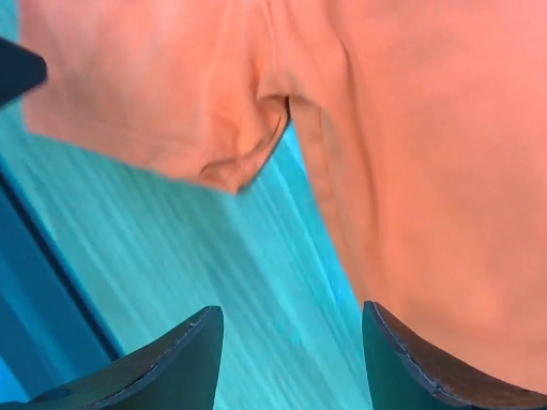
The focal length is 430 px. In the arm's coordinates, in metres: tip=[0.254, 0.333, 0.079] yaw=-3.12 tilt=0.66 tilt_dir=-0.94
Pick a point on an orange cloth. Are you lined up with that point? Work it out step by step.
Orange cloth: pixel (471, 131)
Spot straight below the gripper: (343, 260)
Error right in the picture ≈ 0.049 m
Error up in the picture ≈ 0.059 m
Picture right, in the arm's axes = (cos(yaw), sin(yaw)) = (cos(-3.12), sin(-3.12)) = (-1.000, -0.022)
Picture up, in the arm's axes = (-sin(yaw), cos(yaw)) = (0.022, -1.000)
Move = error right × picture right + error up × picture up = 0.049 × (-1.000, -0.022) + 0.059 × (0.022, -1.000) = (-0.048, -0.060) m
New position = tip + move = (0.254, 0.333) + (-0.048, -0.060) = (0.206, 0.273) m
Length of the move = √((-0.048)² + (-0.060)²) = 0.077 m
Lined up (within 0.02 m)? 0.077 ≥ 0.02, so no
